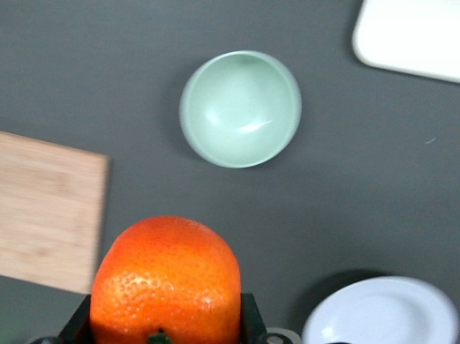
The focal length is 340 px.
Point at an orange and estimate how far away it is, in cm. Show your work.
Position in the image: (166, 295)
Endpoints: (91, 302), (239, 306)
Size in the image = √((239 − 91)² + (306 − 302)²) = 148 px
Real size ≈ 6.1 cm
Depth = focal length × real size ÷ size in the image = 340 × 6.1 ÷ 148 = 14.0 cm
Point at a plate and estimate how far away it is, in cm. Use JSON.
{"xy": [397, 318], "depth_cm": 53.3}
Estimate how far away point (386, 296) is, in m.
0.518
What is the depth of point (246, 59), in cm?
40.0
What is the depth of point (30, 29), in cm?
43.7
